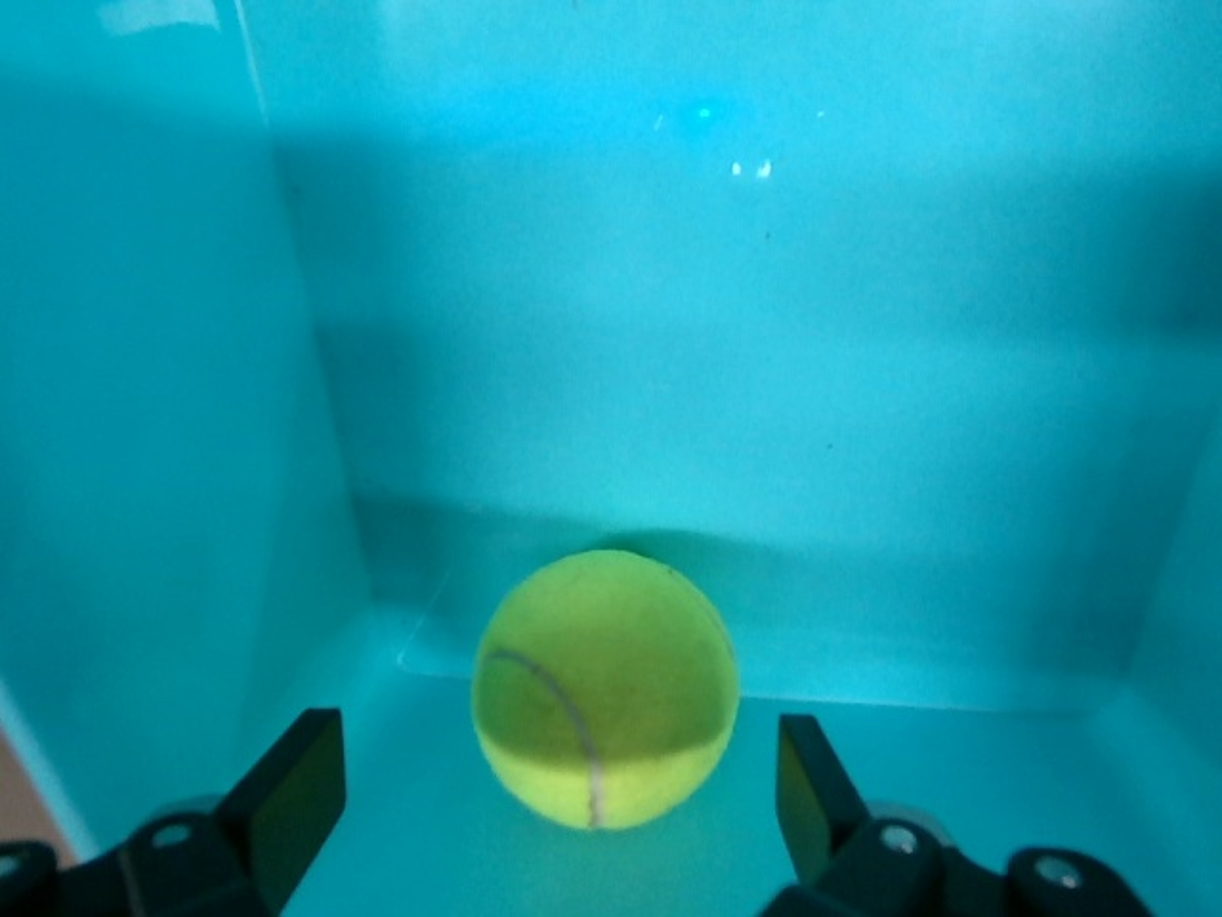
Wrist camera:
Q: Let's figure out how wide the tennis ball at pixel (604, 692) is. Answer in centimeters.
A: It measures about 6.2cm.
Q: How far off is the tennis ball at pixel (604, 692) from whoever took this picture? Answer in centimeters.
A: Looks like 16.3cm.
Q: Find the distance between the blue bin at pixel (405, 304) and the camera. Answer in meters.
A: 0.183m from the camera.
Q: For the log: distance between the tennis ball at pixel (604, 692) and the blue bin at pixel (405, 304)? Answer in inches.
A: Approximately 4.1in.
